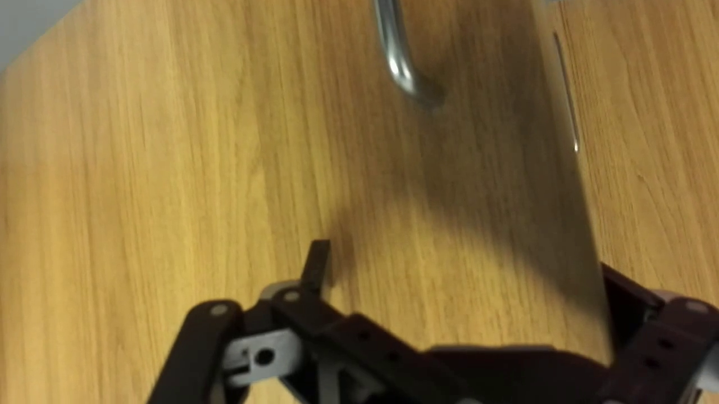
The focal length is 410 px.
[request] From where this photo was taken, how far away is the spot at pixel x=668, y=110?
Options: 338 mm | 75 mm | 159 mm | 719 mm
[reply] 338 mm
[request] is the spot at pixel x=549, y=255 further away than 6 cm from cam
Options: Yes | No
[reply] Yes
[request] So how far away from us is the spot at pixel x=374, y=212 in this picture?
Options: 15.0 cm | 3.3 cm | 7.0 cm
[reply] 15.0 cm
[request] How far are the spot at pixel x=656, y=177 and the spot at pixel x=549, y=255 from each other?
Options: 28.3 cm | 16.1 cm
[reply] 28.3 cm
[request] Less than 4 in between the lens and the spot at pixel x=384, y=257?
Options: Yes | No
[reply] No
